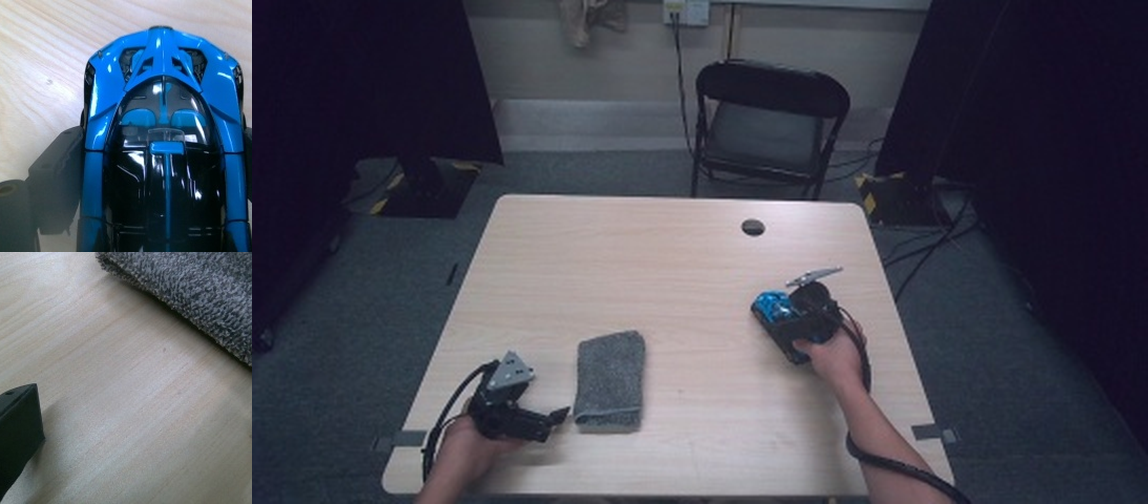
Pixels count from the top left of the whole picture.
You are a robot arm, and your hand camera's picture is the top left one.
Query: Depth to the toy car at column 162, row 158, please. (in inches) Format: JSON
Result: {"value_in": 2.8}
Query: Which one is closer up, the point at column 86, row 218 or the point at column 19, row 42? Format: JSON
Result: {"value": "point at column 86, row 218"}
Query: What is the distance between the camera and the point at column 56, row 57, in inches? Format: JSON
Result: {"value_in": 5.5}
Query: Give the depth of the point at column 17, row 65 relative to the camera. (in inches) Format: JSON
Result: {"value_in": 5.6}
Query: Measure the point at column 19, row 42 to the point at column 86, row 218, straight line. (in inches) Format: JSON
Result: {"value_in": 4.8}
